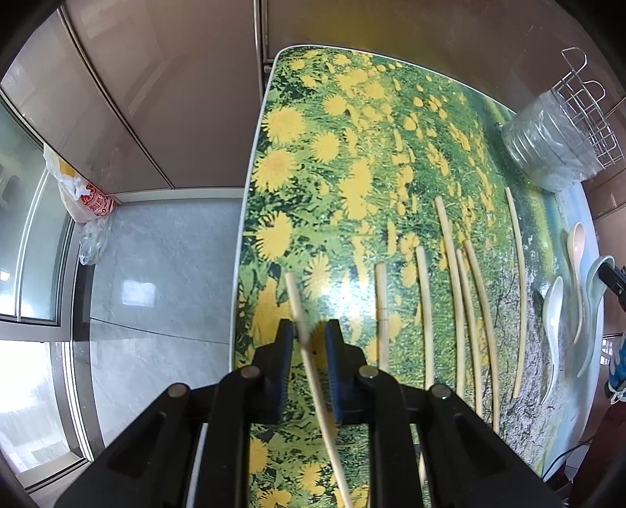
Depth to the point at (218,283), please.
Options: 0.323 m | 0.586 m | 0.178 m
0.586 m
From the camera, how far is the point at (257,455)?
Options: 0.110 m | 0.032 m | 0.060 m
0.110 m
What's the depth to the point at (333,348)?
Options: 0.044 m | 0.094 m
0.094 m
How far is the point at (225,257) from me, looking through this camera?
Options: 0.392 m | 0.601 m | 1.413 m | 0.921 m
0.601 m
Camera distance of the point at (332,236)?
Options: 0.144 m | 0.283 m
0.144 m
